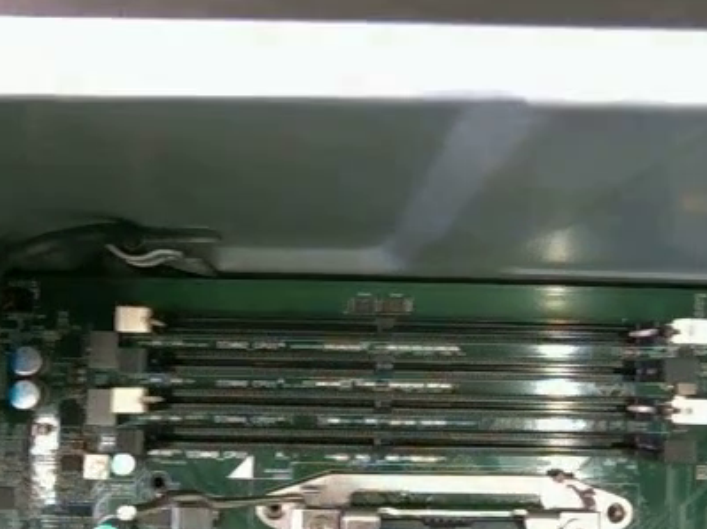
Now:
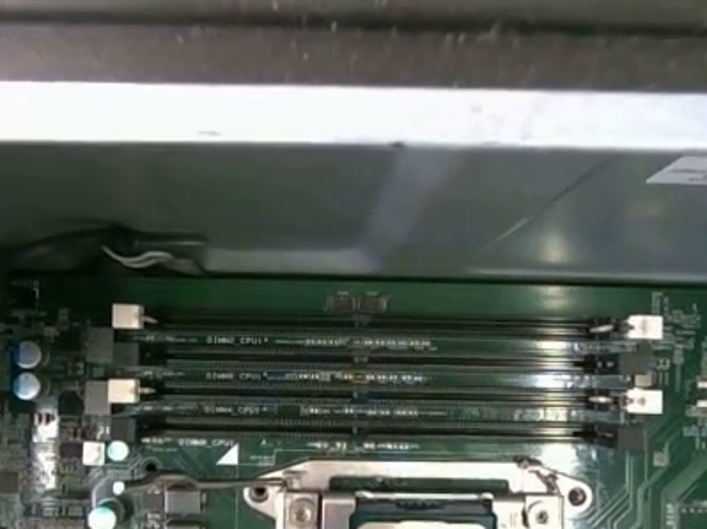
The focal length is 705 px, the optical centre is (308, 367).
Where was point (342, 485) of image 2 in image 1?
[364, 501]
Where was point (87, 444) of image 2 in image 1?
[89, 457]
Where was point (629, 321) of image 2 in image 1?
[674, 324]
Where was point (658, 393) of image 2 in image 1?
[706, 402]
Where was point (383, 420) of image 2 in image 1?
[407, 430]
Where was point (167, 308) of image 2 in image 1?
[175, 311]
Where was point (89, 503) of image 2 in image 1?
[91, 520]
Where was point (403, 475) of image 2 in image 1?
[429, 489]
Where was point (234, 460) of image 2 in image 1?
[248, 474]
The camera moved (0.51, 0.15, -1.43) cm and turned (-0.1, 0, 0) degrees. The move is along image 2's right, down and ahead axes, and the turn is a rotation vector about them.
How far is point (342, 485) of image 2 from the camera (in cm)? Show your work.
In image 1: (364, 501)
Lens distortion: small
Without the rotation = (364, 501) rotated by (0.1, 0, 0) degrees = (364, 500)
Disparity in x = 364 - 342 = 22 px
Pixels from centre = 364 - 308 = 56 px
Depth = (focal length × move right - pixels from centre × move ahead) / disparity = (705 × 0.51 - 56 × (-1.43)) / 22 = (359.55 - (-80.08)) / 22 = 439.63 / 22 = 20.0 cm
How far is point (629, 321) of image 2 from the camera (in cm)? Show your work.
In image 1: (674, 324)
Lens distortion: small
Without the rotation = (674, 324) rotated by (0.1, 0, 0) degrees = (674, 323)
Disparity in x = 674 - 629 = 45 px
Pixels from centre = 674 - 308 = 366 px
Depth = (focal length × move right - pixels from centre × move ahead) / disparity = (705 × 0.51 - 366 × (-1.43)) / 45 = (359.55 - (-523.38)) / 45 = 882.93 / 45 = 19.6 cm
